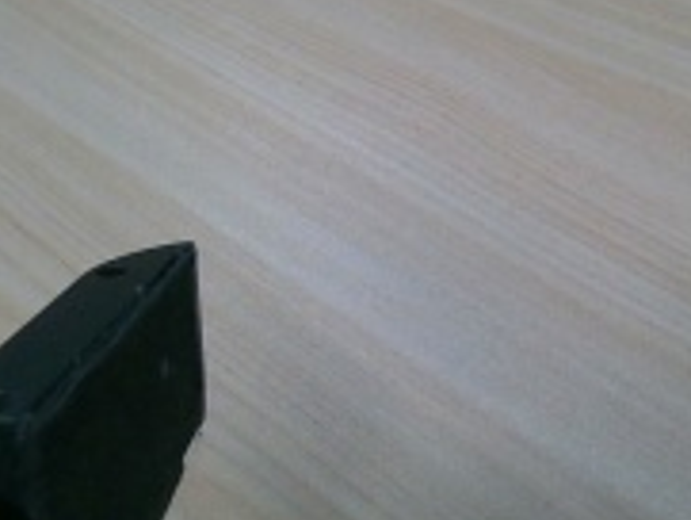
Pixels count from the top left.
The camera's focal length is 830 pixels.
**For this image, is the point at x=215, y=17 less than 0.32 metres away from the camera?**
Yes

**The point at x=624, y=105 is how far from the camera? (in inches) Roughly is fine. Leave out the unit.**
7

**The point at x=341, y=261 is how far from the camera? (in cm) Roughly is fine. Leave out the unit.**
16

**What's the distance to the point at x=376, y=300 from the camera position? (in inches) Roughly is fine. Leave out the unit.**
6

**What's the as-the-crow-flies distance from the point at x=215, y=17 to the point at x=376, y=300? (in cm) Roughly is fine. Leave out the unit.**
9

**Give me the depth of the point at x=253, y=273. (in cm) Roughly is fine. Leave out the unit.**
16

